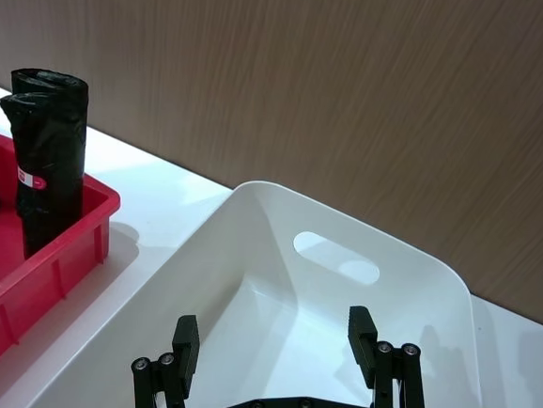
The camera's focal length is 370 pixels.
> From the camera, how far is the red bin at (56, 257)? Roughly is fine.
Depth: 0.26 m.
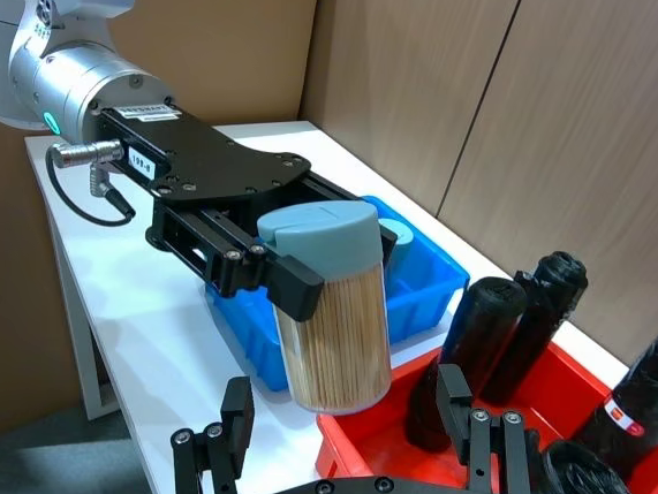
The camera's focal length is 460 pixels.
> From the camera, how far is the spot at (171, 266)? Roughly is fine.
Depth: 0.50 m.
